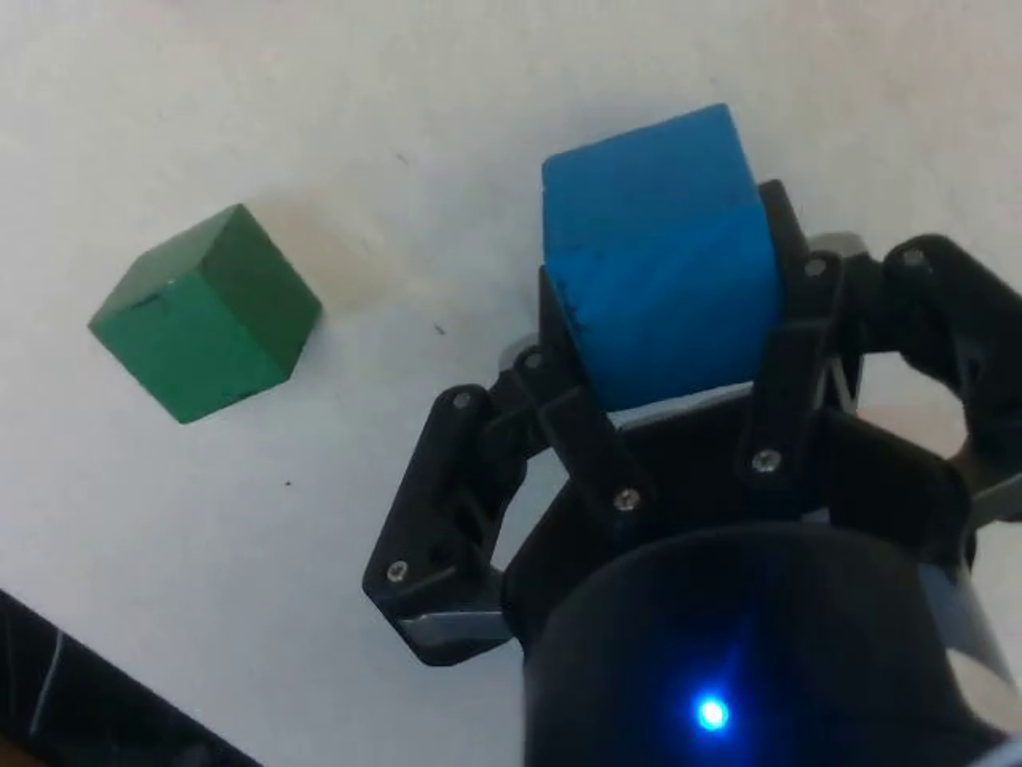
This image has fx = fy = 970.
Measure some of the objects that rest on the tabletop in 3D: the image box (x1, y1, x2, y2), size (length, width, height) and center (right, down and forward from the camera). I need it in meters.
- green cube: [89, 206, 321, 423], [0.050, 0.050, 0.050], [-0.106, -0.027, 0.349] m

